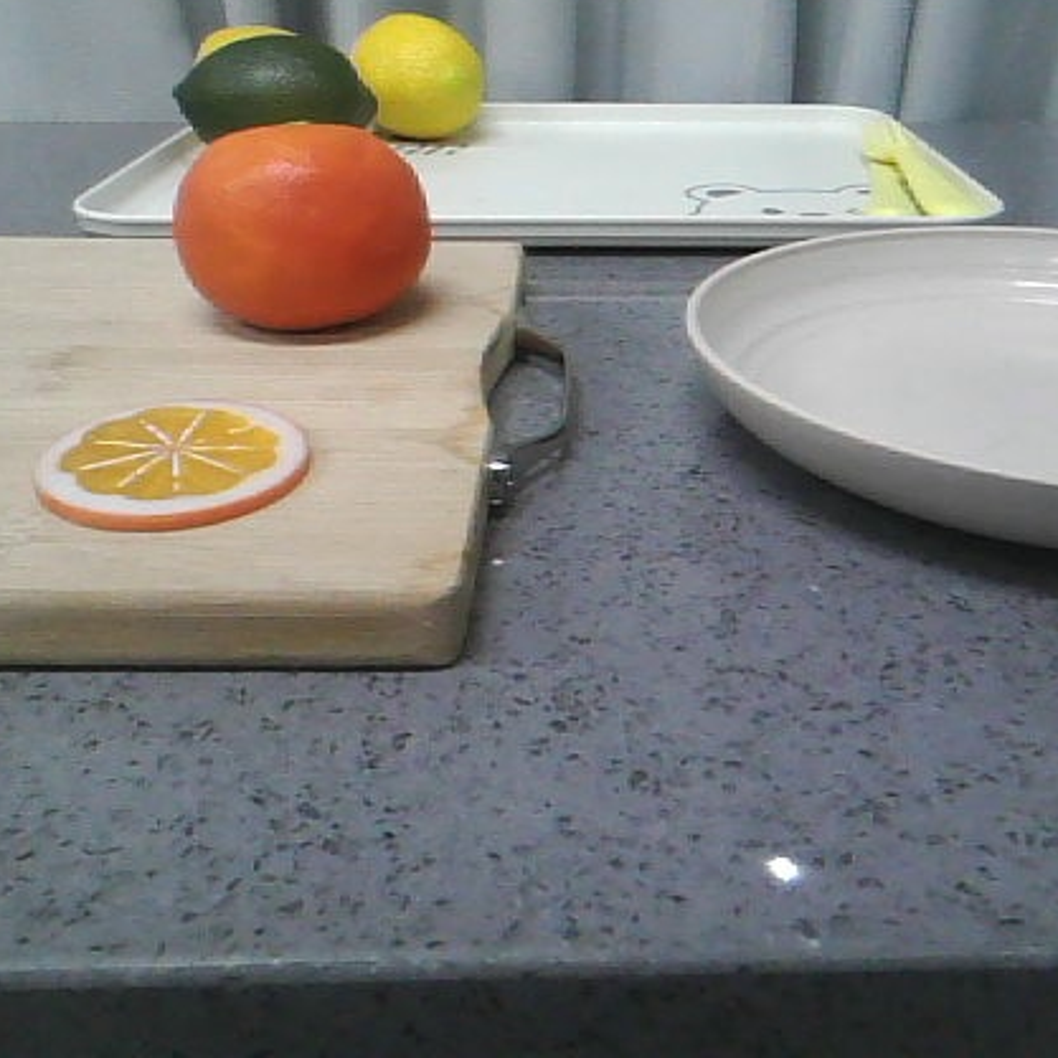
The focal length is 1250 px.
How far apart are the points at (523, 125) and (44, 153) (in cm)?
29.8
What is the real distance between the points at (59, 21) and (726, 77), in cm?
39.2
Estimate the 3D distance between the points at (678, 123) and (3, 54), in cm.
40.6
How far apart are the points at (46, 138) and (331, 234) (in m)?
0.51
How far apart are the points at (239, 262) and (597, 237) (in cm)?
18.2
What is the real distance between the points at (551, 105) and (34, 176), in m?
0.33
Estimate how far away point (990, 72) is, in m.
0.77
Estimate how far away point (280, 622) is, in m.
0.23
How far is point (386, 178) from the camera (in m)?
0.35
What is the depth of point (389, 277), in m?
0.35
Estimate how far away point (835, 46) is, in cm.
76.6
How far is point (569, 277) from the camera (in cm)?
49.4
